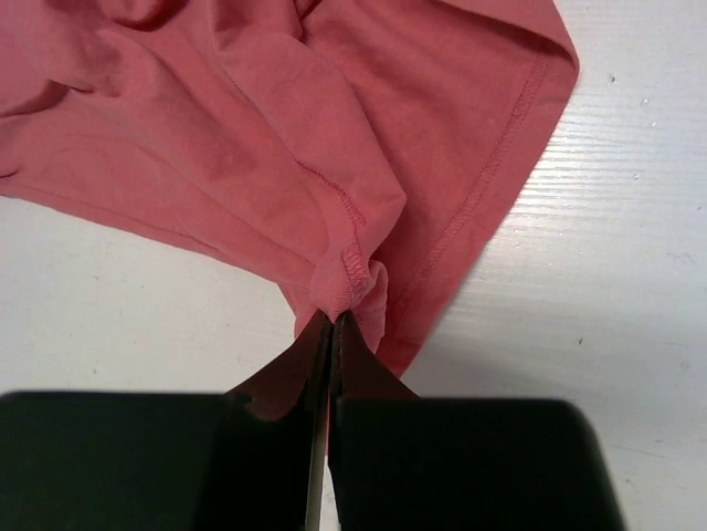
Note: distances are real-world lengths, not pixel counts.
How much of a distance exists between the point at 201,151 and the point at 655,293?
0.750ft

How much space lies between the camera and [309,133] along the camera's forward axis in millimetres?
196

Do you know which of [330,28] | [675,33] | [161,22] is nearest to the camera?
[675,33]

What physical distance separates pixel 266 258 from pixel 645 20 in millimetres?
200

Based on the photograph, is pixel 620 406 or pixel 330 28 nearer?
pixel 620 406

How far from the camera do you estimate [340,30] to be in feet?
0.707

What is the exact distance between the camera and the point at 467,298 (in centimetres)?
20.7

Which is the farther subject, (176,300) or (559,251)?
(176,300)

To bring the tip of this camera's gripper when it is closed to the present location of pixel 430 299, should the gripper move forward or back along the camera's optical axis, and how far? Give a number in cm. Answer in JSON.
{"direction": "forward", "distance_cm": 6.2}

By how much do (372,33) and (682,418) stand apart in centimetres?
22.3

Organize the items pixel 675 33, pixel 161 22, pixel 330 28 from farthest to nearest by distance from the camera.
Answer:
pixel 161 22
pixel 330 28
pixel 675 33

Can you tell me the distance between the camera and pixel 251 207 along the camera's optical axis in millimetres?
225

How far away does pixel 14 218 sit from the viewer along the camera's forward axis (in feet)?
0.986

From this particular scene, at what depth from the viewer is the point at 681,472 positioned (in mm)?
183

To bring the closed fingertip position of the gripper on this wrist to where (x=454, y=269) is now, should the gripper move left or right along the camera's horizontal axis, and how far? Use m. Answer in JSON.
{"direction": "right", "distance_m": 0.054}

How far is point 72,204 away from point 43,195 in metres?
0.026

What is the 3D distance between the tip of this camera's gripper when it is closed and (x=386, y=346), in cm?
7.5

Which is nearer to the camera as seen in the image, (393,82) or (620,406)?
(620,406)

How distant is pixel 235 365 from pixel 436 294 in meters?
0.124

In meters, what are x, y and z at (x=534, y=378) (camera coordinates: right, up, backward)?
(0.084, -0.050, -0.200)

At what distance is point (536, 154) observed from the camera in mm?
191

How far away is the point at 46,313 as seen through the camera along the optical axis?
297mm

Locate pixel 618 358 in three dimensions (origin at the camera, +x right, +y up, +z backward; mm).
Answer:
(116, -38, -188)

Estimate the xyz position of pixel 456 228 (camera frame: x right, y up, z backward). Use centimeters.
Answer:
(4.9, 2.1, -20.5)

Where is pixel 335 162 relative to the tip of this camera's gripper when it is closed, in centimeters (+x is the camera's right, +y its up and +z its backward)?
(-0.2, 6.4, -3.9)

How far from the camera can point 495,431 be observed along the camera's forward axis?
0.032 m

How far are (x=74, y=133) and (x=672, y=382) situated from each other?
359 mm
